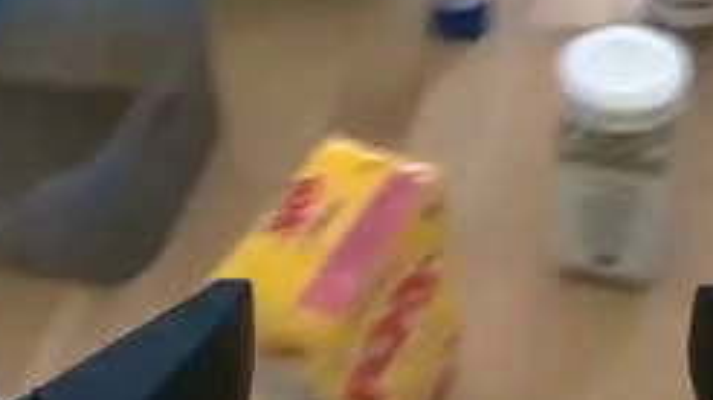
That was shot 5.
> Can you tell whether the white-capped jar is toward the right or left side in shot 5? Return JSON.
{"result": "right"}
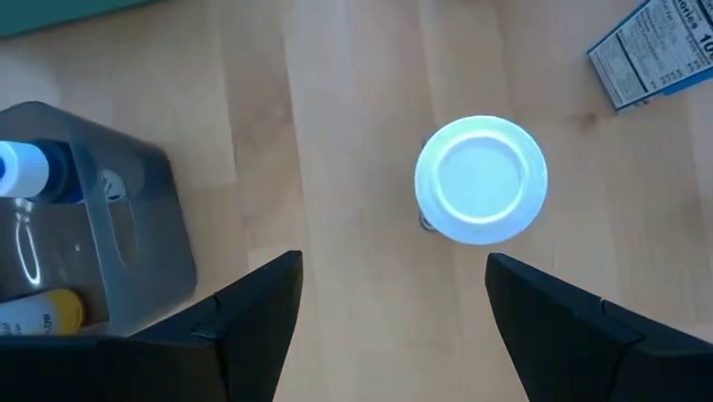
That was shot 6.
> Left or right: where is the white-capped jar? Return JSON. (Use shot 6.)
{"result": "right"}
